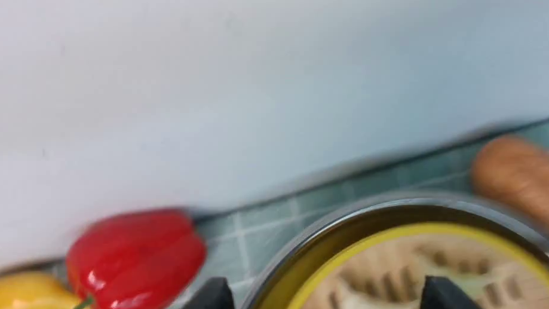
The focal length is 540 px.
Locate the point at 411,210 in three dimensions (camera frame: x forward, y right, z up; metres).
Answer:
(0.358, 0.093, -0.038)

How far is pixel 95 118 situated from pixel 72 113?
0.01 m

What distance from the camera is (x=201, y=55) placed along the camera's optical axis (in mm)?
224

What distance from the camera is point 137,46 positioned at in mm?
208

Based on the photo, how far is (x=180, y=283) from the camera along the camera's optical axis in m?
0.38

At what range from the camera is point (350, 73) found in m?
0.27

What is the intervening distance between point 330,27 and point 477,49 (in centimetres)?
9.4

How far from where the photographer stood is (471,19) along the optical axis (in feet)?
0.80

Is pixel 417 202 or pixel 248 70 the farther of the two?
pixel 417 202

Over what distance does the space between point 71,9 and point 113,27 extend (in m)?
0.02

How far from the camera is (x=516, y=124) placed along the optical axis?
1.381 feet

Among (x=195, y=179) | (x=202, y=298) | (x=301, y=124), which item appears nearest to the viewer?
(x=202, y=298)

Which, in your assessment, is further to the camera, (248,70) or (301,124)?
(301,124)

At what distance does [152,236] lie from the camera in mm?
380

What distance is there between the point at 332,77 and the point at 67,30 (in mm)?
123

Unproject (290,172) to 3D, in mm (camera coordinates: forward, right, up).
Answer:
(386, 11, -13)

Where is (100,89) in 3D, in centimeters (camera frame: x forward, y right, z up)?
(22.9, -7.1, 2.6)

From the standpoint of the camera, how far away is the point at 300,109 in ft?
0.96

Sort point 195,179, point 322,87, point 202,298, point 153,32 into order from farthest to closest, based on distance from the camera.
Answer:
point 195,179
point 322,87
point 153,32
point 202,298

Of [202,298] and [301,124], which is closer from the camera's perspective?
[202,298]

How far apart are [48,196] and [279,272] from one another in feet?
0.48

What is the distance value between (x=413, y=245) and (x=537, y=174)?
0.430ft

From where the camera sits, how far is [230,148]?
319 mm
